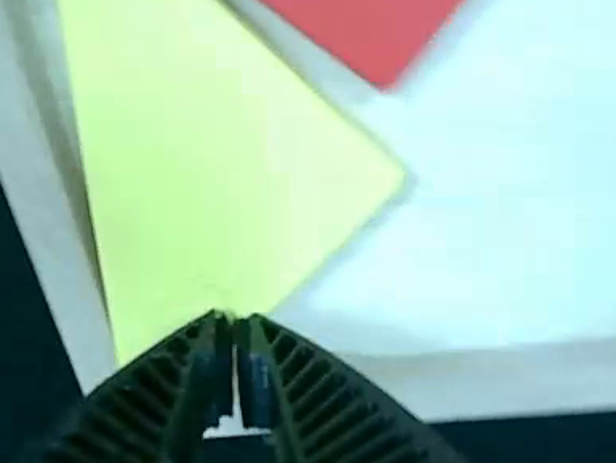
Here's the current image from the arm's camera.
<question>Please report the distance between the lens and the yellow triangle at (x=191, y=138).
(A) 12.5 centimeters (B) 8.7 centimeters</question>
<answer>A</answer>
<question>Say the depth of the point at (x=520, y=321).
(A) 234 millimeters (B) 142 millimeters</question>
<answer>B</answer>
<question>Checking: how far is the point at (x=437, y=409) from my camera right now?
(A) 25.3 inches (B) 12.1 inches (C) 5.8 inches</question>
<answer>C</answer>
